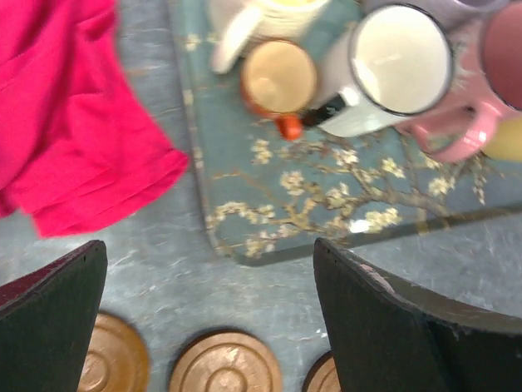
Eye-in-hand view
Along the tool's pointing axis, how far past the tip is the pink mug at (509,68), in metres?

~0.189 m

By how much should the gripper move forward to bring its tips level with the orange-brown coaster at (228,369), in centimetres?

~1.2 cm

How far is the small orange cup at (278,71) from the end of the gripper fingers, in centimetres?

~21.7 cm

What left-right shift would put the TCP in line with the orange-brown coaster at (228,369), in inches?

right 0.7 in

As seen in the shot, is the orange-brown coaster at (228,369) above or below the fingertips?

below

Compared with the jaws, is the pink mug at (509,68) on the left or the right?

right

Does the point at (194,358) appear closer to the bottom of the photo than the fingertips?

yes

